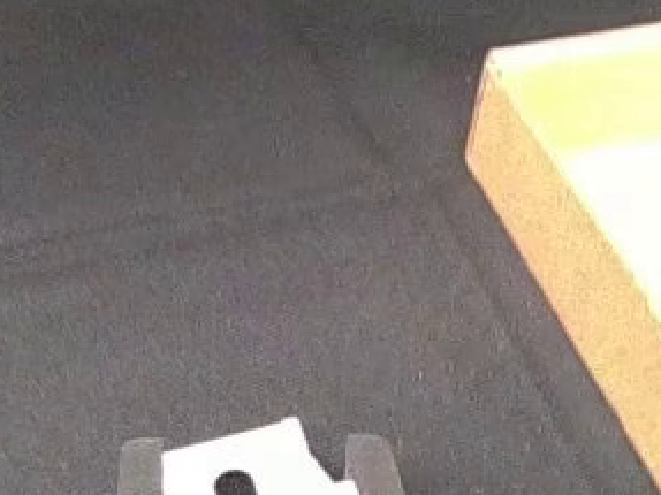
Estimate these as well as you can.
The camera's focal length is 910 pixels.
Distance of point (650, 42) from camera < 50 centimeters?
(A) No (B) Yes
B
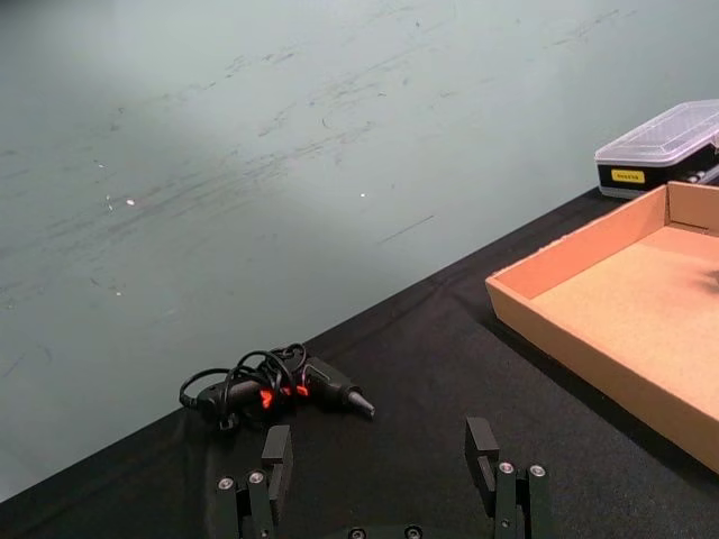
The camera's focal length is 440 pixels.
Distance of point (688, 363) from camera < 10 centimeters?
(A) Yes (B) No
B
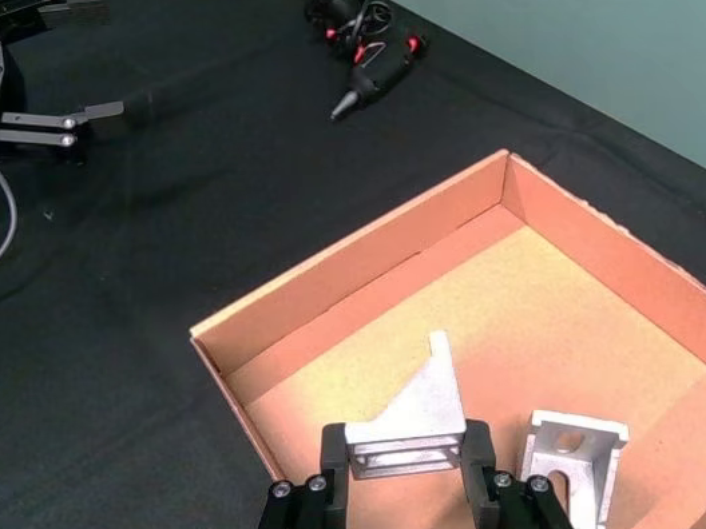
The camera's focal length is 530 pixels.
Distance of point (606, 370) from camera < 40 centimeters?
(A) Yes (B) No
A
